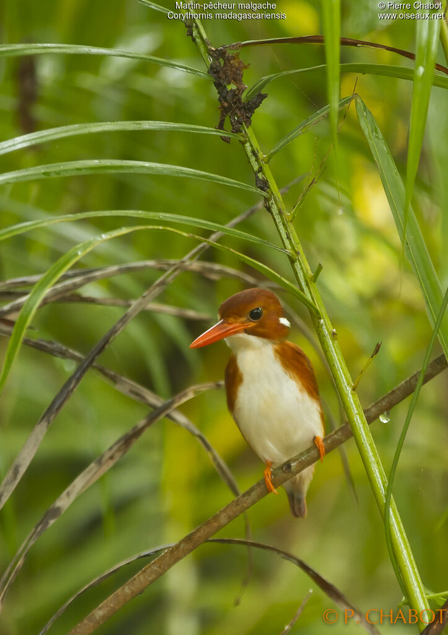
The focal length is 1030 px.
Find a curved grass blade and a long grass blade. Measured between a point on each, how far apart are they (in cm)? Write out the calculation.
Curved grass blade: at (404, 435), depth ~ 50.9 cm
Long grass blade: at (421, 98), depth ~ 46.3 cm
Offset across the image ~ 15.7 cm
Depth offset = 50.9 - 46.3 = 4.6 cm
Straight-line distance = sqrt(offset across the image**2 + depth offset**2) = sqrt(15.7**2 + 4.6**2) = 16.4 cm
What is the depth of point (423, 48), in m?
0.464
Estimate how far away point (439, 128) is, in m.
0.590
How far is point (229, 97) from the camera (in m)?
0.550
